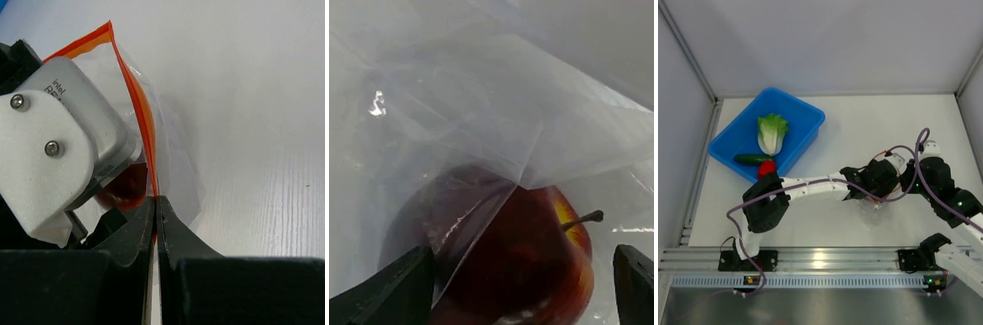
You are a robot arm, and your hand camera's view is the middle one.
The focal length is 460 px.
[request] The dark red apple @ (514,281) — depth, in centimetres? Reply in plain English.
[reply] Roughly 14 cm from the viewpoint.
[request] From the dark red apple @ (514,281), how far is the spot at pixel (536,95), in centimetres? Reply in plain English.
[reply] 10 cm
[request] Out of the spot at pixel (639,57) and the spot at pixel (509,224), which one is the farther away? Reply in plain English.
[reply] Probably the spot at pixel (639,57).
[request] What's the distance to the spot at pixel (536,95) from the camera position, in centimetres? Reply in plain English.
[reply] I'd estimate 21 cm.
